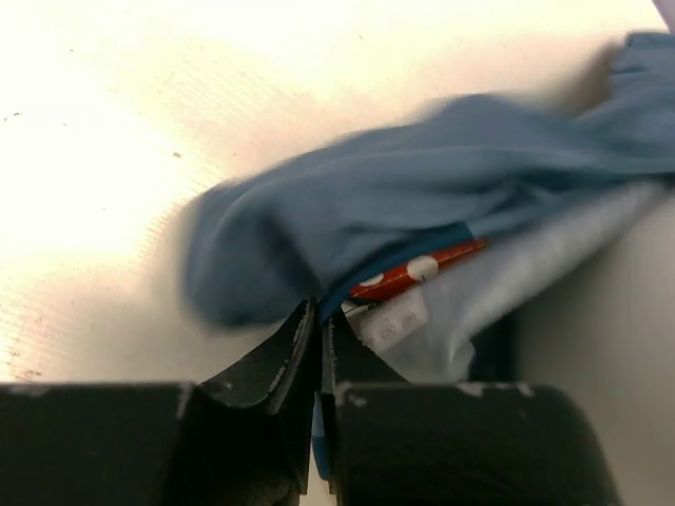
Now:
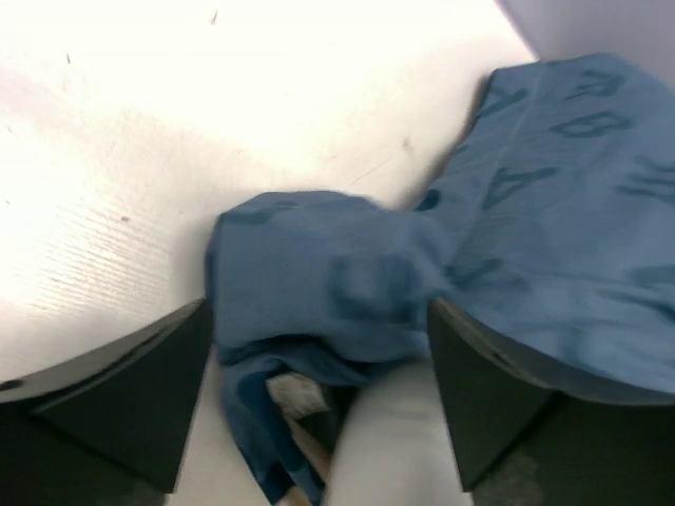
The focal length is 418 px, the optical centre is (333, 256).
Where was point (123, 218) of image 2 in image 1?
[176, 155]
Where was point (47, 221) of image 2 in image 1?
[97, 149]
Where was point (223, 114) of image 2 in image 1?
[288, 52]
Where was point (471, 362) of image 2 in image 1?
on the gripper
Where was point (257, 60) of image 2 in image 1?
out of view
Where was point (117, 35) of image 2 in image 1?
out of view
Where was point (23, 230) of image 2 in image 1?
[73, 156]
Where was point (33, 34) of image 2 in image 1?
out of view
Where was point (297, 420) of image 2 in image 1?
moved
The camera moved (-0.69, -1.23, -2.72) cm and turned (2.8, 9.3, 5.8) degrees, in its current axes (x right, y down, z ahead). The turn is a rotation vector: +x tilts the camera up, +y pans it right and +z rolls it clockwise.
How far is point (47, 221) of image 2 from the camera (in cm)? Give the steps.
In image 1: (97, 149)
Lens distortion: small
Corrected for the turn = (97, 149) rotated by (-2.8, -9.3, -5.8) degrees = (-9, 190)
Shift in x = -9 - 47 = -56 px
Pixels from centre = -9 - 333 = -342 px
Depth = (focal length × move right - pixels from centre × move ahead) / shift = (418 × (-0.69) - (-342) × (-2.72)) / (-56) = (-288.42 - 930.24) / (-56) = -1218.66 / (-56) = 21.8 cm
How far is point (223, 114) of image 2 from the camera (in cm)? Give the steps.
In image 1: (288, 52)
Lens distortion: small
Corrected for the turn = (288, 52) rotated by (-2.8, -9.3, -5.8) degrees = (199, 79)
Shift in y = 79 - 114 = -35 px
Pixels from centre = 79 - 256 = -177 px
Depth = (focal length × move down - pixels from centre × move ahead) / shift = (418 × (-1.23) - (-177) × (-2.72)) / (-35) = (-514.14 - 481.44) / (-35) = -995.58 / (-35) = 28.4 cm
